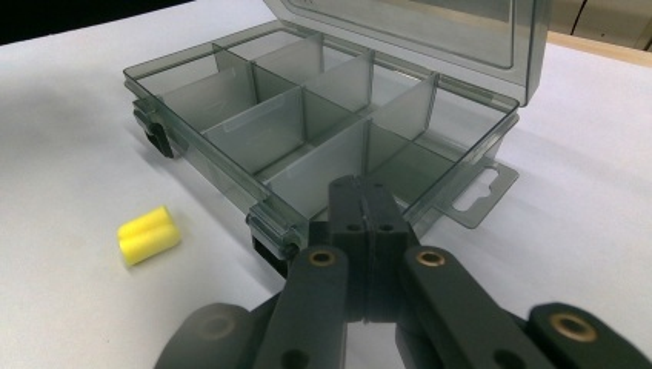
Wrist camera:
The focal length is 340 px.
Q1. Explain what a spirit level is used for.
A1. A spirit level is used to check whether a surface is perfectly horizontal or vertical.

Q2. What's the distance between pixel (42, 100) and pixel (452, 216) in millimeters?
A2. 318

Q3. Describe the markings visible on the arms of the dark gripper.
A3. The dark arms have round, brass-coloured rings on them.

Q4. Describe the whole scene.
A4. An open, see-through organizer with empty compartments sits on a white surface, its lid tilted up. A small yellow object lies to its left, and a dark gripper reaches in from the bottom of the view.

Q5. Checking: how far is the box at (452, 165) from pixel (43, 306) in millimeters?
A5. 177

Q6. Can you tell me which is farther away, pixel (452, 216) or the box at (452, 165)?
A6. pixel (452, 216)

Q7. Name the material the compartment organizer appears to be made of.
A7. Translucent grey plastic

